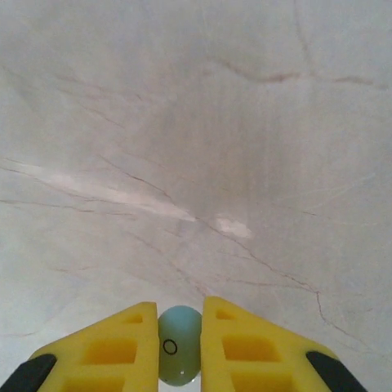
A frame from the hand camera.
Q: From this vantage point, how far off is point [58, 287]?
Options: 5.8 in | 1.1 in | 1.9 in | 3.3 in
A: 5.8 in
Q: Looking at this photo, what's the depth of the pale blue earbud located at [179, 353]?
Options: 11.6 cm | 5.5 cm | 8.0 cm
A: 8.0 cm
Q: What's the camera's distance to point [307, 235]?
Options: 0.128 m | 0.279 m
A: 0.128 m
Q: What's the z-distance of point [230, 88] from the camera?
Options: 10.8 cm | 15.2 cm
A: 10.8 cm
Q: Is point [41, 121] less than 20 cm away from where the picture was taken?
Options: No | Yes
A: Yes
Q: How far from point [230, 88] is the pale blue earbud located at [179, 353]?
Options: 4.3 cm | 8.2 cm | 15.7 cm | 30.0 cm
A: 8.2 cm
